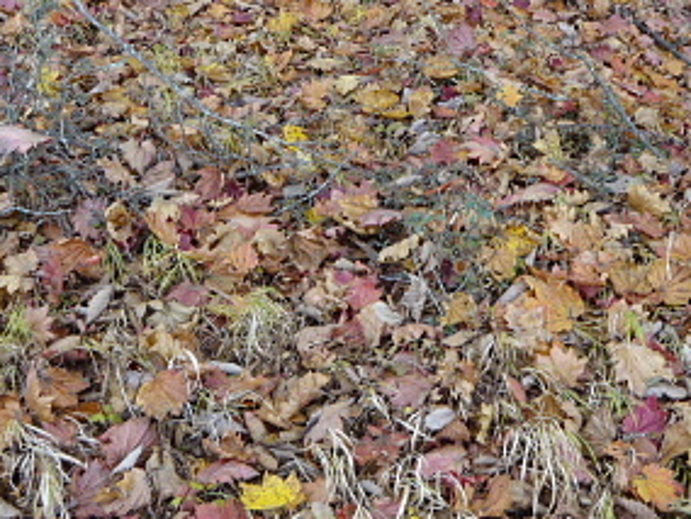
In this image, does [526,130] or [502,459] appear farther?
[526,130]

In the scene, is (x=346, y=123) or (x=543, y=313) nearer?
(x=543, y=313)

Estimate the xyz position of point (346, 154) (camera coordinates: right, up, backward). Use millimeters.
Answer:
(8, 442, -3504)

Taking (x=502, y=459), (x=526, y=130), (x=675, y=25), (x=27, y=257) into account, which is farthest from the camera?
(x=675, y=25)

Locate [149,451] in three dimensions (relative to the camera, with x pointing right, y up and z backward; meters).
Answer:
(-0.56, -0.54, -2.56)

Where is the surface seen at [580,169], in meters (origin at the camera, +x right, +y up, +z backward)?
(0.99, 0.38, -3.48)

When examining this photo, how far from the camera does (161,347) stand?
2742mm

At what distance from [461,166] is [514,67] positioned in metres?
1.03

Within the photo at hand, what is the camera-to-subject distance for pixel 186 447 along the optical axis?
8.49 feet

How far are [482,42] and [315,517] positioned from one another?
9.06ft

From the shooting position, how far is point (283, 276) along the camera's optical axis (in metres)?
3.08

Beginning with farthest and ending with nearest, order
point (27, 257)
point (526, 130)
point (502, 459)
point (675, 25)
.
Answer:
1. point (675, 25)
2. point (526, 130)
3. point (27, 257)
4. point (502, 459)

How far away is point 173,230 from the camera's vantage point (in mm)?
3081

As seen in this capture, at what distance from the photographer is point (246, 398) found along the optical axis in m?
2.66

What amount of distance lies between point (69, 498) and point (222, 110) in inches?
73.9

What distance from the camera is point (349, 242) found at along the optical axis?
320 centimetres

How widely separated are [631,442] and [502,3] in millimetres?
3047

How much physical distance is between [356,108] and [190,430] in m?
1.78

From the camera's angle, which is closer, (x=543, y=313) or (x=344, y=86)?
(x=543, y=313)

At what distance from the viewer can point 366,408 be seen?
2641 millimetres

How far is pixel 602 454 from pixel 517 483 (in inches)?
11.1

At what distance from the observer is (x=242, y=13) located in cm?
469

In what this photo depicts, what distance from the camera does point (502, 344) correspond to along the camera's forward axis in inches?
106
